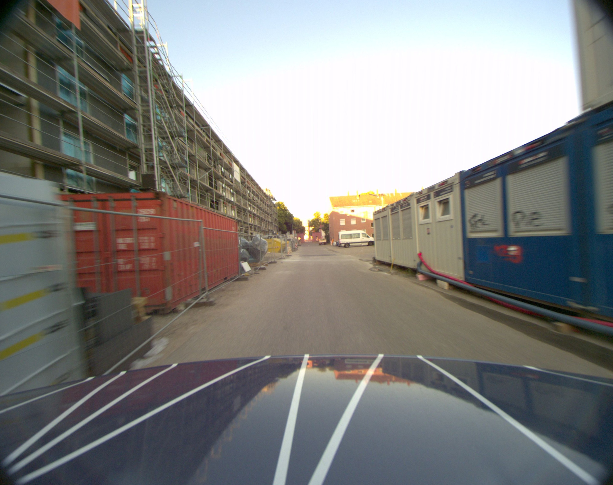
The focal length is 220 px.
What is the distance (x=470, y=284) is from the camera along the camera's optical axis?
5271 mm

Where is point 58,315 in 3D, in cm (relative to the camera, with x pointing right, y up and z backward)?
(-225, -66, -199)

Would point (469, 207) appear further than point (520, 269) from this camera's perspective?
Yes

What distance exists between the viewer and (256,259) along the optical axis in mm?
13652

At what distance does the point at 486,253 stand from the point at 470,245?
0.49 meters

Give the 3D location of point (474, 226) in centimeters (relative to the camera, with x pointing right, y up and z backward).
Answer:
(393, 38, -514)

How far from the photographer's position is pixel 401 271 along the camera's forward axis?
10.2m

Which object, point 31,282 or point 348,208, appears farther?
point 348,208

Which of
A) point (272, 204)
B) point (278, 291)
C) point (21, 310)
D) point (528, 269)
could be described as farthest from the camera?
point (272, 204)

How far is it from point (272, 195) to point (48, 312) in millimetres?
61857

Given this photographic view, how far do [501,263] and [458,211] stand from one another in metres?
1.70

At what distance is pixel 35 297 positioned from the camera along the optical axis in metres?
1.89

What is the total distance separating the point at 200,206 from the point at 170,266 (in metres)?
14.5

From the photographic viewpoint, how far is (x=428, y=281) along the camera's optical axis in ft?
24.4

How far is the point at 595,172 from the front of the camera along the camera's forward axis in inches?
116

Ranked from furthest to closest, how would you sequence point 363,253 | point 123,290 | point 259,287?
point 363,253 > point 259,287 > point 123,290

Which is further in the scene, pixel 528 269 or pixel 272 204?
pixel 272 204

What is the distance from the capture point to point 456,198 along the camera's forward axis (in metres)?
5.68

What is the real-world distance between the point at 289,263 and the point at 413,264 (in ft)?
31.3

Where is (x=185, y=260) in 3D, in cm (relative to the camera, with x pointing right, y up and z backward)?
(-310, -45, -561)

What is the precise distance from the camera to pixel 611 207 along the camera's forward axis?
9.26 ft

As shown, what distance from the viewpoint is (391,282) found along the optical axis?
8230mm

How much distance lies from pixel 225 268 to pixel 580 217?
9.17 metres
